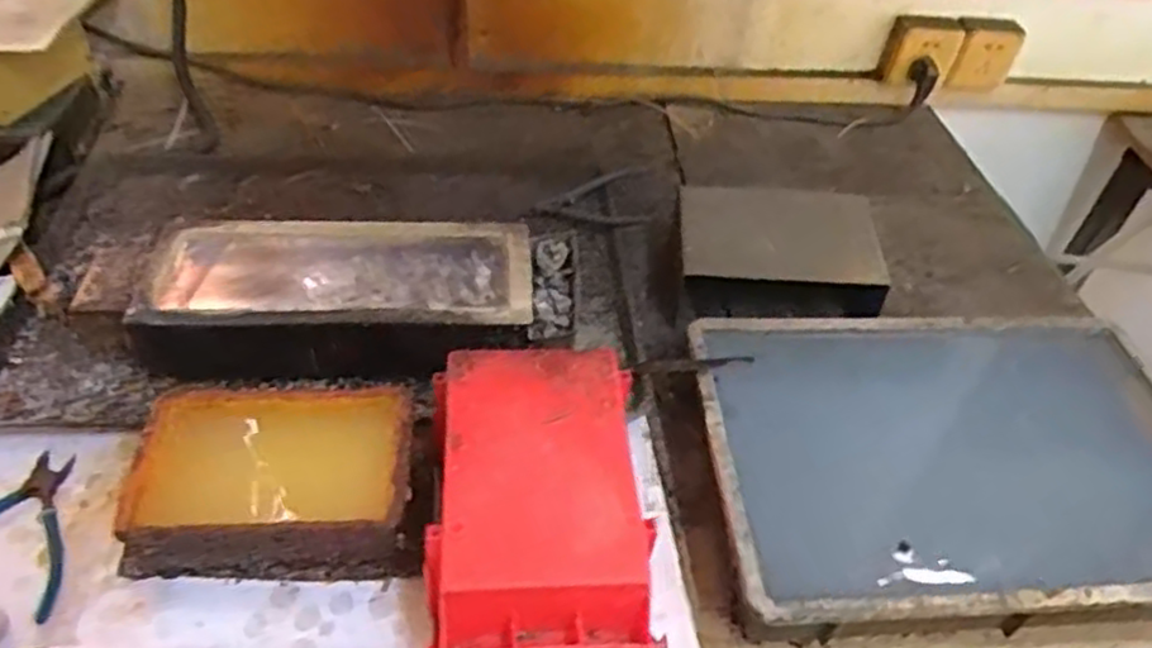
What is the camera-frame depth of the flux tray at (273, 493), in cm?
66.2
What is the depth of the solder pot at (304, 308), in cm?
77.5
